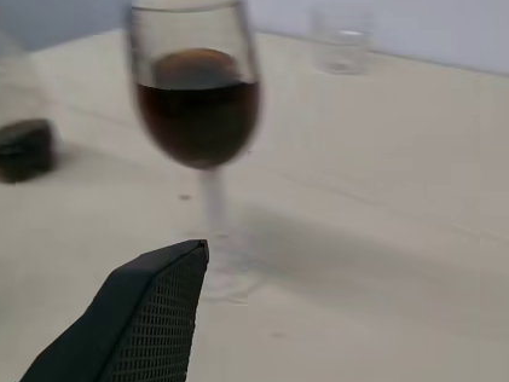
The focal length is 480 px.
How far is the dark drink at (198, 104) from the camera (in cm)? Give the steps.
Actual span ~ 5.9 cm
Endpoints: (155, 61), (242, 148)
Span in pixels = sqrt((242 - 155)**2 + (148 - 61)**2) = 123 px
Distance from the camera = focal length * actual span / span in pixels = 480 * 5.9 / 123 = 23.0 cm
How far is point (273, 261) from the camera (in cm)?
30.7
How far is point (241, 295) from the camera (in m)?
0.282
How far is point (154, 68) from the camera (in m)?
0.226
